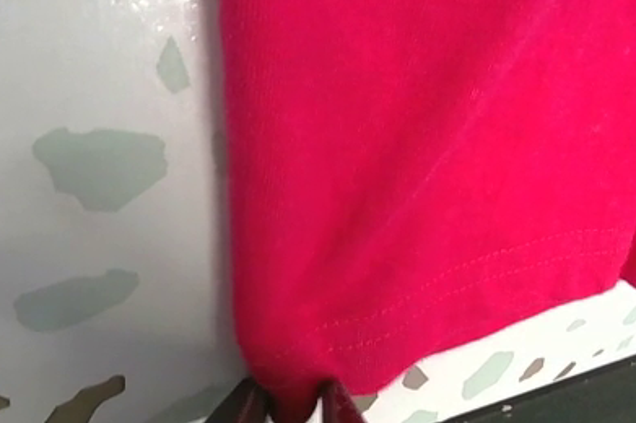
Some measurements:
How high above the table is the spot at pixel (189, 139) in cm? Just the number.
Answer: 0.0
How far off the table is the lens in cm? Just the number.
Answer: 9.3
